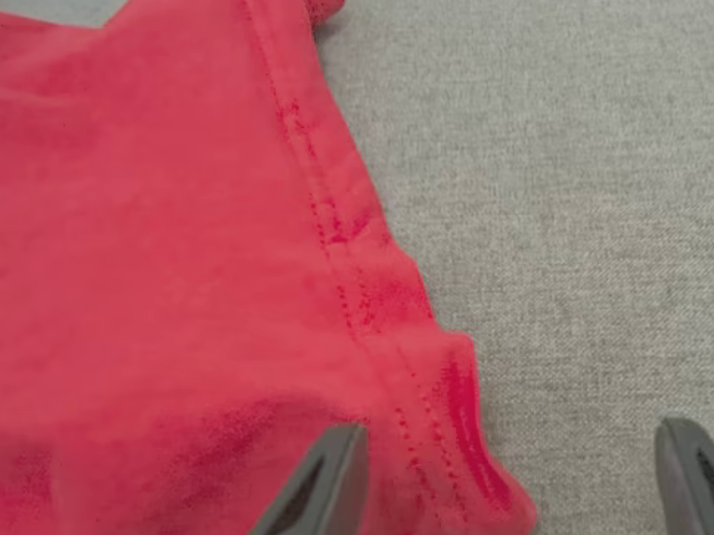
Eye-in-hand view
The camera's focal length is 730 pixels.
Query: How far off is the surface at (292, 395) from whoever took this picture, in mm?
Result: 126mm
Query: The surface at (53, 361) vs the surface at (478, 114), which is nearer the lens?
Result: the surface at (53, 361)
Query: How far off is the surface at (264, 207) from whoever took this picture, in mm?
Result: 191mm
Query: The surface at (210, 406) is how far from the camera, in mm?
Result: 129mm
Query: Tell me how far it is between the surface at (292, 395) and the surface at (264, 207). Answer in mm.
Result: 74mm
